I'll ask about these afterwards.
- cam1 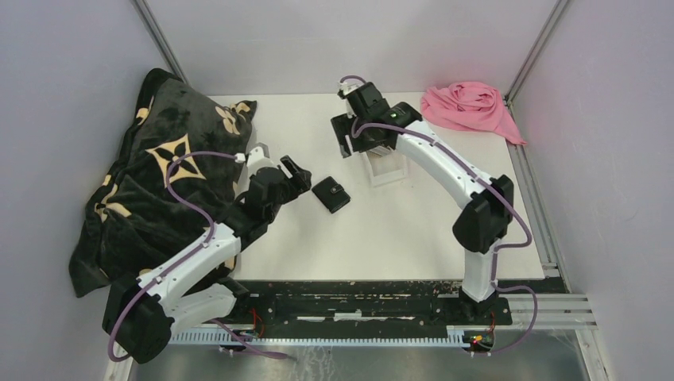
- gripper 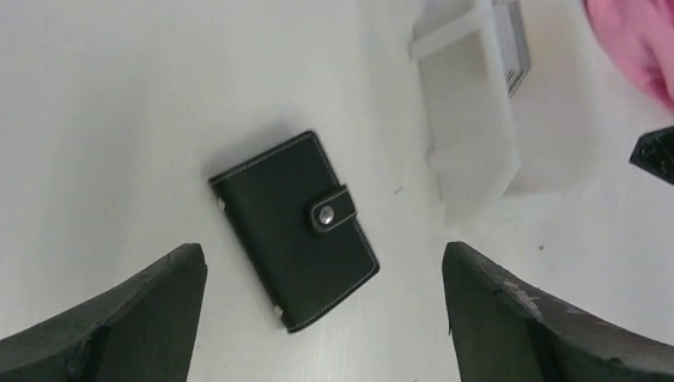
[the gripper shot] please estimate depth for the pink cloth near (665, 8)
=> approx. 56.6 cm
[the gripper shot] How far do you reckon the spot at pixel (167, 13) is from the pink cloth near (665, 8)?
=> approx. 53.7 cm
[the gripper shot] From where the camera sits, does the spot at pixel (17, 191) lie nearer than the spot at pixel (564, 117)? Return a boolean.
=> true
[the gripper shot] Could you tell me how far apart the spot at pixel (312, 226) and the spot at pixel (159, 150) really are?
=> approx. 9.9 cm
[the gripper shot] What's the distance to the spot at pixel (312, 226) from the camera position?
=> approx. 31.7 cm
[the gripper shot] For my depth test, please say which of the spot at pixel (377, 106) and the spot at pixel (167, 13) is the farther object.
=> the spot at pixel (377, 106)
